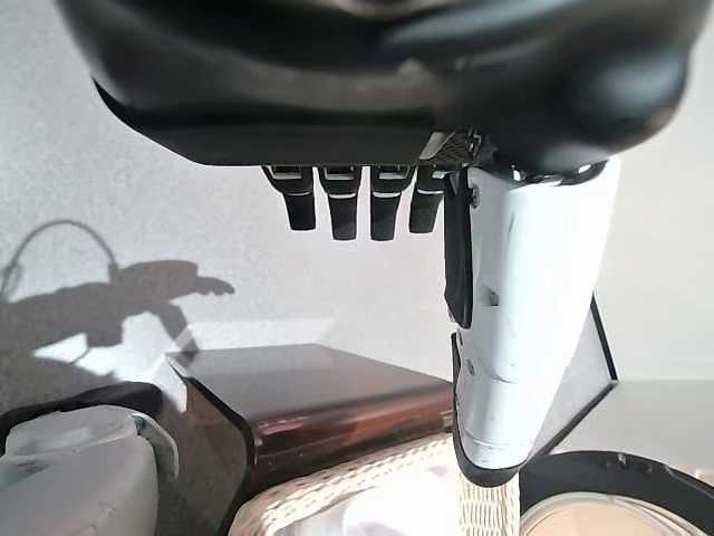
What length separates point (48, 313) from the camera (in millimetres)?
487

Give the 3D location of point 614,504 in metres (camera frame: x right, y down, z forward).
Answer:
(0.314, 0.310, 0.461)

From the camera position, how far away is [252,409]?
0.320 m

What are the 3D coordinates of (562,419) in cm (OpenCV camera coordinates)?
(66.7, 54.1, 124.6)

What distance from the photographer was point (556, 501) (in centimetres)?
49.5

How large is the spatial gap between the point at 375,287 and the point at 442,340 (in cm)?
25.9

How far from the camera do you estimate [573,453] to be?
1.886 feet

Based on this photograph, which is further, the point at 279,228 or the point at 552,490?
the point at 279,228

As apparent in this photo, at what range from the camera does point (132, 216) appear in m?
0.570

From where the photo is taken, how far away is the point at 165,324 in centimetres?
57.1

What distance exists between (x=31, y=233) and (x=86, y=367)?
19.9cm

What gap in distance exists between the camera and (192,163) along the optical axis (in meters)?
0.641

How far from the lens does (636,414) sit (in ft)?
3.851

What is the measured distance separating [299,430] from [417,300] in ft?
2.155

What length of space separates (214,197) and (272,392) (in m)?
0.416

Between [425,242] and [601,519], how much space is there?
66.3 centimetres

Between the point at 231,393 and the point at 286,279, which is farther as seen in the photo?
the point at 286,279

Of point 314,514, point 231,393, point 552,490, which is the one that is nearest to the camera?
point 314,514

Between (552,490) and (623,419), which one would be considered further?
(623,419)

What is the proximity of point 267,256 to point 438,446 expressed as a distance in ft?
1.607

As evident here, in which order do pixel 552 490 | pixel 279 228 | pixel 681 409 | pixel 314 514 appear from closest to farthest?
pixel 314 514 < pixel 552 490 < pixel 279 228 < pixel 681 409

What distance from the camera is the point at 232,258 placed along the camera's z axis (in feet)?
2.152

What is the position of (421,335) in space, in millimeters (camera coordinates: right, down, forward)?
(132, 186, 919)
